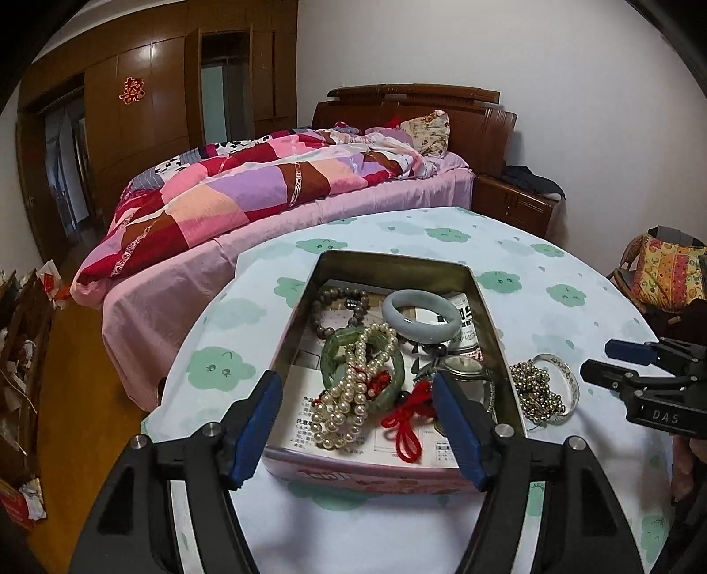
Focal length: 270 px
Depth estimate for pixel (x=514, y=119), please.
47.3 inches.
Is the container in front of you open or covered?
It is open, with no lid on top.
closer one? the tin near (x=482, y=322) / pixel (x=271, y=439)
Pixel (x=271, y=439).
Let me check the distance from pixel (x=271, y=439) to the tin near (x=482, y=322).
7.1 inches.
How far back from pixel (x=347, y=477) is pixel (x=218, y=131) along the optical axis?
107.5 inches.
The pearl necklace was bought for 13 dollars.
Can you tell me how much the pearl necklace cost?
The pearl necklace cost 13 dollars.
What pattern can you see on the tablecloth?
It has green cloud-like shapes on a pale background.
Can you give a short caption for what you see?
Tin of jewelry on a bedroom table
